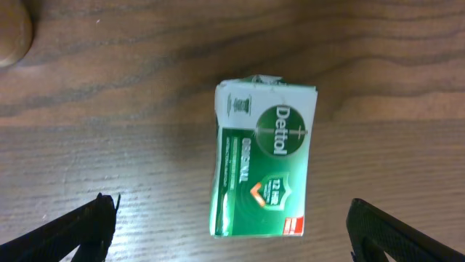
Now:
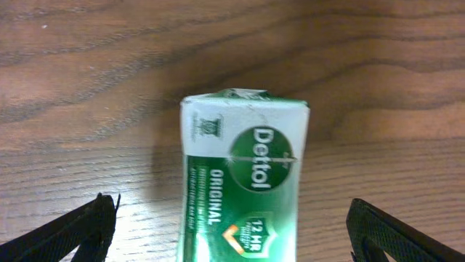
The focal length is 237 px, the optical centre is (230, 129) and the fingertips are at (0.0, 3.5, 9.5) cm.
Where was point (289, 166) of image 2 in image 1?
[302, 137]
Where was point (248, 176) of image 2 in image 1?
[271, 144]
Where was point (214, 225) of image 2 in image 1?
[243, 183]
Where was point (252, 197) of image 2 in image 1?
[273, 161]
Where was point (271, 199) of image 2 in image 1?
[287, 163]
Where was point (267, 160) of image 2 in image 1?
[285, 132]
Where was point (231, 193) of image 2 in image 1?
[257, 157]
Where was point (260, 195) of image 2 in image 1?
[279, 159]
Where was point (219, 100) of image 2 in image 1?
[248, 83]
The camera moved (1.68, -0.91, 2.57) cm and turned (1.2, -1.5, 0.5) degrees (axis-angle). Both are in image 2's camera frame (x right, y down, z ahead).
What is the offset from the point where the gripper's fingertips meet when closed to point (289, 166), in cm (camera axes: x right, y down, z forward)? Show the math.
Match in image 1: (302, 137)
Lens distortion: small
Without the rotation = (302, 137) rotated by (-1.2, 1.5, -0.5) degrees = (309, 141)
Disparity in y = 141 − 166 = -25 px
Pixels from centre = 141 − 129 = 12 px
Depth = (focal length × move down − pixels from centre × move ahead) ÷ disparity = (237 × (-0.91) − 12 × 2.57) ÷ (-25) = (-215.67 − 30.84) ÷ (-25) = -246.51 ÷ (-25) = 9.9 cm
Right of the camera = (x − centre x) × depth ÷ focal length = (289 − 230) × 9.9 ÷ 237 = 2.5 cm
Down from the camera = (y − centre y) × depth ÷ focal length = (166 − 129) × 9.9 ÷ 237 = 1.5 cm
From the fingertips = (right, down, depth) − fingertips = (2.5, 1.5, 9.9) − (0.0, 3.5, 9.5) = (2.5, -2.0, 0.4) cm
Between the fingers? maybe
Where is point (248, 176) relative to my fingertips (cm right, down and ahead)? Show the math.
Match in image 1: (271, 144)
Lens distortion: small
Without the rotation = (271, 144) rotated by (-1.2, 1.5, -0.5) degrees = (278, 149)
Disparity in x = 278 − 248 = 30 px
Pixels from centre = 278 − 230 = 48 px
Depth = (focal length × move right − pixels from centre × move ahead) ÷ disparity = (237 × 1.68 − 48 × 2.57) ÷ 30 = (398.16 − 123.36) ÷ 30 = 274.8 ÷ 30 = 9.2 cm
Right of the camera = (x − centre x) × depth ÷ focal length = (248 − 230) × 9.2 ÷ 237 = 0.7 cm
Down from the camera = (y − centre y) × depth ÷ focal length = (176 − 129) × 9.2 ÷ 237 = 1.8 cm
From the fingertips = (right, down, depth) − fingertips = (0.7, 1.8, 9.2) − (0.0, 3.5, 9.5) = (0.7, -1.7, -0.3) cm
Between the fingers? maybe
